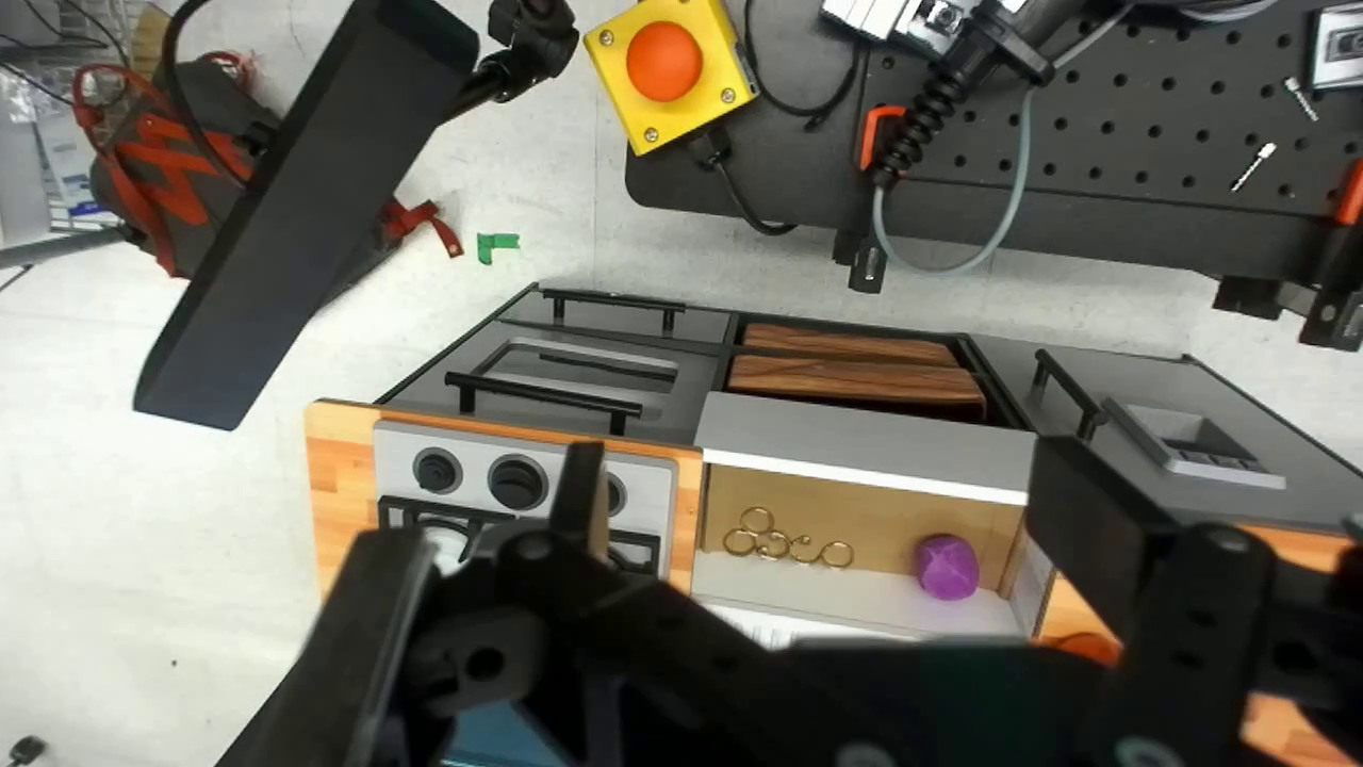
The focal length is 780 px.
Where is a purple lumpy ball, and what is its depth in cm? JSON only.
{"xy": [947, 567], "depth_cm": 78.7}
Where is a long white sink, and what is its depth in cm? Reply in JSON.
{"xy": [867, 435], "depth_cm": 79.8}
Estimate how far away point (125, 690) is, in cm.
195.0
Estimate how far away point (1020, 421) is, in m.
0.901
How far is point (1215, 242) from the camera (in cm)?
52.7
